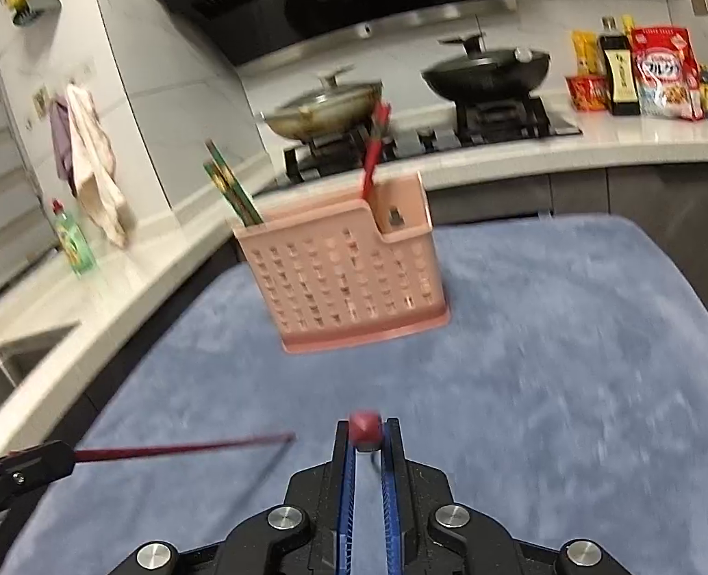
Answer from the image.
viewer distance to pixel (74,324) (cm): 62.6
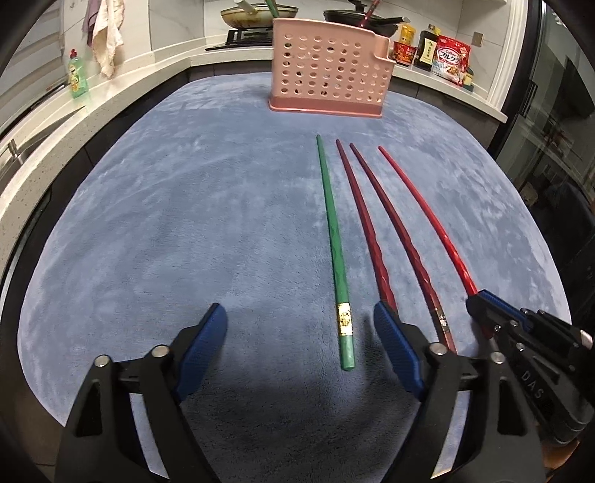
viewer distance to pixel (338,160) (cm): 22.4
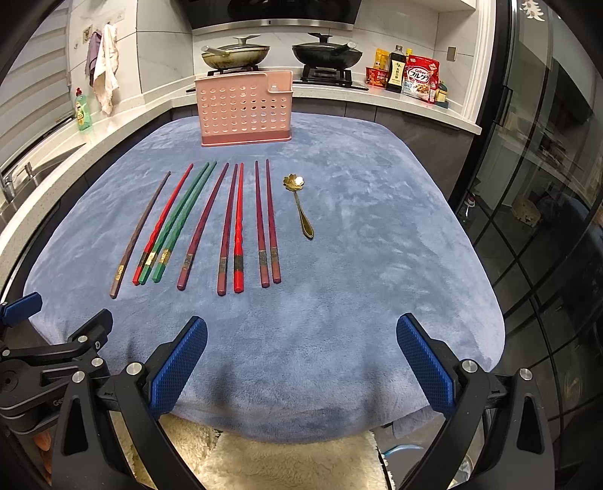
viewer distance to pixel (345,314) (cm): 19.3
